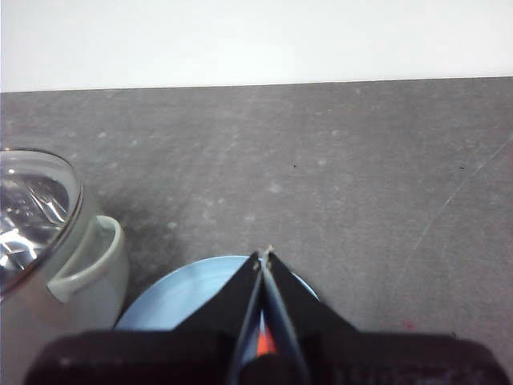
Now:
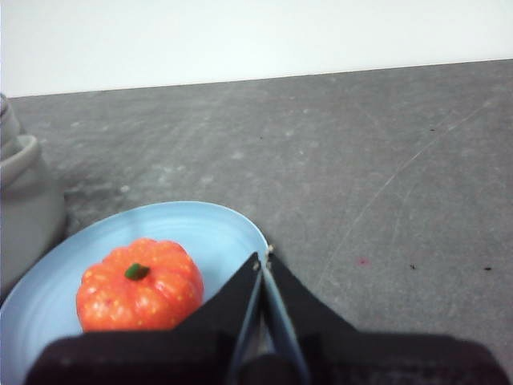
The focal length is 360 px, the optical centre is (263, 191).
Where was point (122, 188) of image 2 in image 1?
[169, 225]
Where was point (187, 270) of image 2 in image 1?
hidden
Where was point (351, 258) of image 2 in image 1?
[399, 321]
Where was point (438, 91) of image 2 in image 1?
[464, 116]
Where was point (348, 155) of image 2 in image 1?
[383, 195]
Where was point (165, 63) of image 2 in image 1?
[185, 65]
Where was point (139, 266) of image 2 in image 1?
hidden
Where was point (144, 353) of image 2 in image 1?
on the gripper
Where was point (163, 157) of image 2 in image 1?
[201, 186]
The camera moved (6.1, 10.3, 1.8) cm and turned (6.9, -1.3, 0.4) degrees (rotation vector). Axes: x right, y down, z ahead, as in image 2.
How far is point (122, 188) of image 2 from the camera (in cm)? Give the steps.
Same point in image 1: (169, 225)
Lens distortion: small
Without the rotation = (169, 225) rotated by (-6.9, 1.3, -0.4) degrees = (176, 270)
Disparity in y = 270 - 188 = 82 px
Pixels from centre = 270 - 191 = 79 px
Depth = (focal length * move down - pixels from centre * move ahead) / disparity = (360 * 10.3 - 79 * 1.8) / 82 = (3708 - 142.2) / 82 = 3565.8 / 82 = 43.5 cm
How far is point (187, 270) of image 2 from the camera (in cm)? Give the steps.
Same point in image 1: hidden, so can't triangulate
Depth: about 23.9 cm
